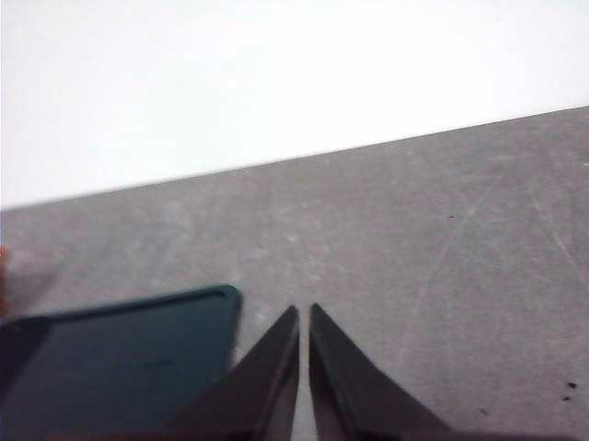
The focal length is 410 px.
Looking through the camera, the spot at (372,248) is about 17.7 inches away.
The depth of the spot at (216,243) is 20.6 inches.
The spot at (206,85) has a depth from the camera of 26.4 inches.
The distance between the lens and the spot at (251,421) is 2.7 inches.
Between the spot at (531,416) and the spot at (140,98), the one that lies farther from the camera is the spot at (140,98).
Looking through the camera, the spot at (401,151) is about 26.8 inches away.
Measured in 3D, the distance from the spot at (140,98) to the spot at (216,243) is 12.5 inches.
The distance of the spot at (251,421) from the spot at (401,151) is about 25.7 inches.
